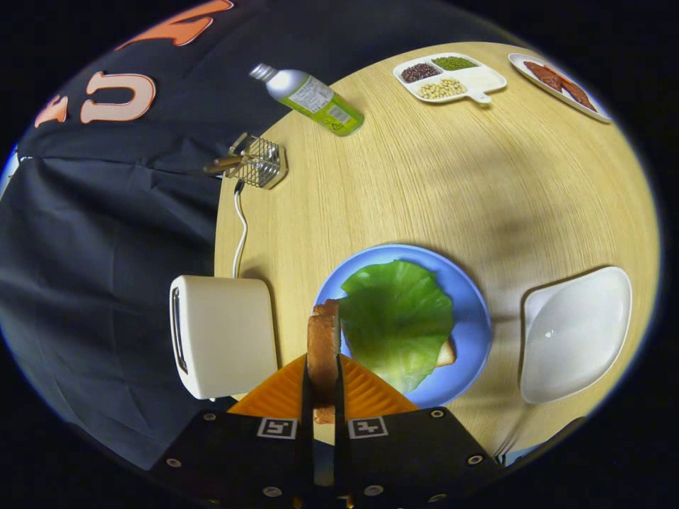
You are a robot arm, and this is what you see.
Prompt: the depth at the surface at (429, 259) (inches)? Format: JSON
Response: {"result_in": 8.1}

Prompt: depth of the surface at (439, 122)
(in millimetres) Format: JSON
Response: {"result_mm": 233}

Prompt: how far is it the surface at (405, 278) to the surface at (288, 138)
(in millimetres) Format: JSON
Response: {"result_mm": 438}

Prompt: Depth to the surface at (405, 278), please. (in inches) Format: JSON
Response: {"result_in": 8.7}

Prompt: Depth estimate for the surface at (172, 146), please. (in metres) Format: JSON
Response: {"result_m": 0.628}

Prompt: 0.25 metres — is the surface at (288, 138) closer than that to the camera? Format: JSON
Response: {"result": false}

